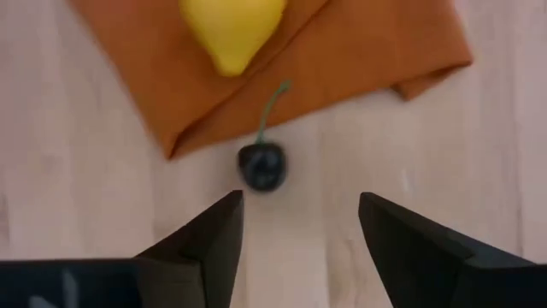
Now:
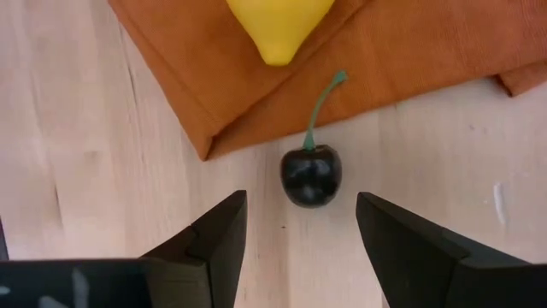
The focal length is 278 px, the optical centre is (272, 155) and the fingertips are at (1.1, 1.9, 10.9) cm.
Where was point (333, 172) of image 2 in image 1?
[281, 162]
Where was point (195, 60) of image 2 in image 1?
[161, 69]
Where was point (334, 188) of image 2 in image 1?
[282, 176]
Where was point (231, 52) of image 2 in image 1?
[191, 63]
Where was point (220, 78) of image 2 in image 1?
[183, 84]
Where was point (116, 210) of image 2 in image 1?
[74, 211]
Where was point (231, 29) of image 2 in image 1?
[190, 45]
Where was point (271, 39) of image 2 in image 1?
[227, 51]
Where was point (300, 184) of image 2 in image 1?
[254, 172]
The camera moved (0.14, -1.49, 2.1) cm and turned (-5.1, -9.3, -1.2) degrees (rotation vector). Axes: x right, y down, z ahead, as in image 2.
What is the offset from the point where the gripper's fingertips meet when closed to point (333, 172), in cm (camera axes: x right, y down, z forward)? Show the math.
Same point in image 1: (281, 162)
Lens distortion: small
Corrected for the turn = (281, 162) rotated by (5.1, 9.3, 1.2) degrees = (327, 138)
Disparity in y = 138 - 172 = -34 px
Pixels from centre = 138 - 155 = -17 px
Depth = (focal length * move down - pixels from centre * move ahead) / disparity = (278 * (-1.49) - (-17) * 2.1) / (-34) = (-414.22 - (-35.7)) / (-34) = -378.52 / (-34) = 11.1 cm
Right of the camera = (x - centre x) * depth / focal length = (333 - 272) * 11.1 / 278 = 2.4 cm
Down from the camera = (y - centre y) * depth / focal length = (172 - 155) * 11.1 / 278 = 0.7 cm
Offset = (right, down, depth) - fingertips = (2.4, 0.7, 11.1) - (1.1, 1.9, 10.9) = (1.3, -1.2, 0.2) cm
If I closed now, would that point be between the fingertips? maybe
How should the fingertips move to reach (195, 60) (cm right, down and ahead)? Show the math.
Same point in image 1: (161, 69)
Lens distortion: small
Corrected for the turn = (161, 69) rotated by (5.1, 9.3, 1.2) degrees = (210, 44)
Disparity in y = 44 - 60 = -16 px
Pixels from centre = 44 - 155 = -111 px
Depth = (focal length * move down - pixels from centre * move ahead) / disparity = (278 * (-1.49) - (-111) * 2.1) / (-16) = (-414.22 - (-233.1)) / (-16) = -181.12 / (-16) = 11.3 cm
Right of the camera = (x - centre x) * depth / focal length = (195 - 272) * 11.3 / 278 = -3.1 cm
Down from the camera = (y - centre y) * depth / focal length = (60 - 155) * 11.3 / 278 = -3.9 cm
Offset = (right, down, depth) - fingertips = (-3.1, -3.9, 11.3) - (1.1, 1.9, 10.9) = (-4.2, -5.8, 0.4) cm
If I closed now, would that point be between the fingertips? no
